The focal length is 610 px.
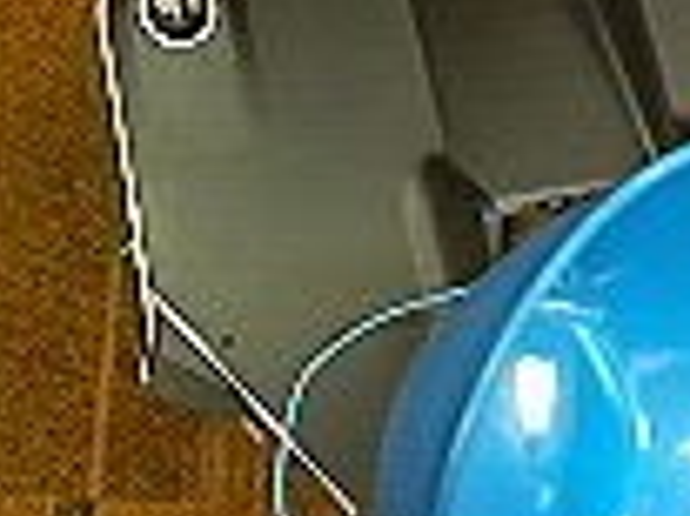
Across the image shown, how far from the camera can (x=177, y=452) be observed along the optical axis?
0.685m

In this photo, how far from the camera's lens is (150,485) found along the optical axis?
0.677 meters

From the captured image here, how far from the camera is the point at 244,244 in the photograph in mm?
403

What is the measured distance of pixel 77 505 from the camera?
65.7 cm

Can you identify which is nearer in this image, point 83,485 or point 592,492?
point 592,492

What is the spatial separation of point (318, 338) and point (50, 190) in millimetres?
425

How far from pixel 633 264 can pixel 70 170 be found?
630mm

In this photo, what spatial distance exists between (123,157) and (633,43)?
0.391 m

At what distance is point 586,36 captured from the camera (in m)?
0.485

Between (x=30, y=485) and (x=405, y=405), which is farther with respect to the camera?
(x=30, y=485)

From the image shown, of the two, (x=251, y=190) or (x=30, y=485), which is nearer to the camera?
(x=251, y=190)

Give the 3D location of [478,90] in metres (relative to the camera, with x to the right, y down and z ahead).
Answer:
(0.093, -0.119, 0.451)

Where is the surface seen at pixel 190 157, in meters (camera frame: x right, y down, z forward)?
(-0.104, -0.068, 0.402)

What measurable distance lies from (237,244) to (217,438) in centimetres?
38.0

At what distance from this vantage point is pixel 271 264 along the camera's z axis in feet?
1.323

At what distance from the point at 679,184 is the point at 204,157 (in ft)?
1.011

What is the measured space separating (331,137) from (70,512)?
538 mm

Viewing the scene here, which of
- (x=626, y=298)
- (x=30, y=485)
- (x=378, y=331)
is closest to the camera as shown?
(x=626, y=298)

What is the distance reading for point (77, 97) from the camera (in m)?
0.668

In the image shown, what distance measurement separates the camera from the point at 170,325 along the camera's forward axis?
1.271 ft

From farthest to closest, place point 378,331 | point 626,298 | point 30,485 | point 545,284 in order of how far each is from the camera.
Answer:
1. point 30,485
2. point 378,331
3. point 626,298
4. point 545,284

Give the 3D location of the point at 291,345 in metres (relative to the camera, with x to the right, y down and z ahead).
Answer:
(-0.036, 0.058, 0.398)

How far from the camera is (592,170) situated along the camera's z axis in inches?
18.41
